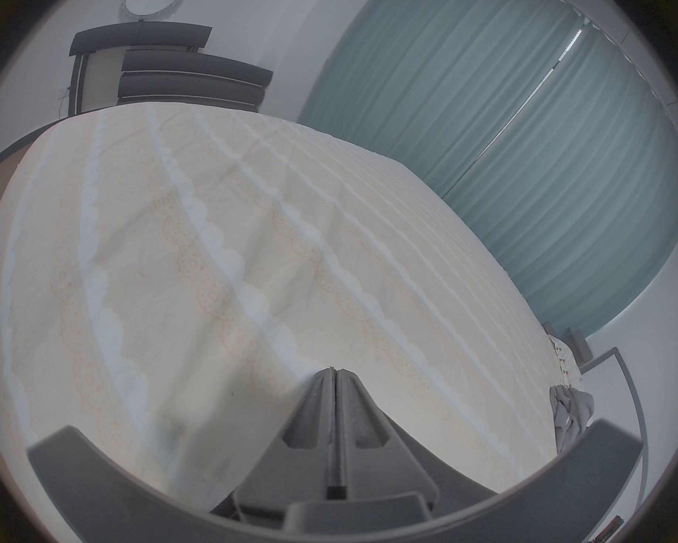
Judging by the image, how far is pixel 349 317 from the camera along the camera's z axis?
0.136 meters

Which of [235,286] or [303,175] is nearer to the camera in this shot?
[235,286]

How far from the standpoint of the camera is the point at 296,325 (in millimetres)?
111

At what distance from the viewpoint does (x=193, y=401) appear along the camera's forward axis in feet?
0.198

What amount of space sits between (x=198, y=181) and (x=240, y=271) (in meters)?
0.103

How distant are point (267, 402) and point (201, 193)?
158 mm

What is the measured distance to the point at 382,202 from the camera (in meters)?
0.330

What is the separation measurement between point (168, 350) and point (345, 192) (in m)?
0.268

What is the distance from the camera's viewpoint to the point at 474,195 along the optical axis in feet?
3.697

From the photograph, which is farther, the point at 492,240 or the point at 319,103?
the point at 319,103

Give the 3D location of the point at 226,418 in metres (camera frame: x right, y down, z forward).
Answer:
(-0.050, 0.064, 0.063)

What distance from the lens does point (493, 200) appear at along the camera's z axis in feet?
3.497

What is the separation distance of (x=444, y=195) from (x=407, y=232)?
1251mm

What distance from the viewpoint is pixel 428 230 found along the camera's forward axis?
37.0 centimetres

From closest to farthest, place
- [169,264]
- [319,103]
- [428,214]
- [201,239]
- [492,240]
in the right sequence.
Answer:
[169,264] → [201,239] → [428,214] → [492,240] → [319,103]

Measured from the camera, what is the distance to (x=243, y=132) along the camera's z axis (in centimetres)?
24.8

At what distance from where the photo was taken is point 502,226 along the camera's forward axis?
3.551ft

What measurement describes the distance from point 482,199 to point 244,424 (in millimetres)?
1578

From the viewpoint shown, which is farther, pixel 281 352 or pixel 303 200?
pixel 303 200

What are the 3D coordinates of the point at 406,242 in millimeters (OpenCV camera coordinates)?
(99, -43, 272)

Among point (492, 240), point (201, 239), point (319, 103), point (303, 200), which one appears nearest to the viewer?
point (201, 239)

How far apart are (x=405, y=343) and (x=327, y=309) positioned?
0.242 ft

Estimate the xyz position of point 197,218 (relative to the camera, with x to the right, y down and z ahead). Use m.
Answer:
(-0.101, -0.038, 0.116)
